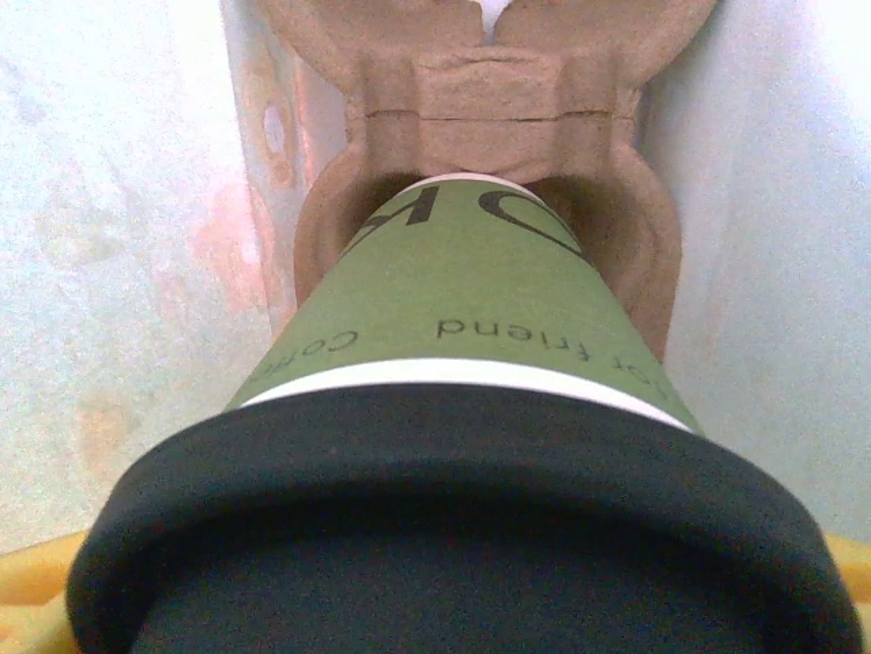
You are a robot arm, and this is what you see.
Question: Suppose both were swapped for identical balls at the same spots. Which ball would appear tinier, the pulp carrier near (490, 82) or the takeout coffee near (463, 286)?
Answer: the pulp carrier

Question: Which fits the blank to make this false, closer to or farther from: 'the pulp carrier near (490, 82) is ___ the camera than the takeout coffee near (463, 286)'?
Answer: closer to

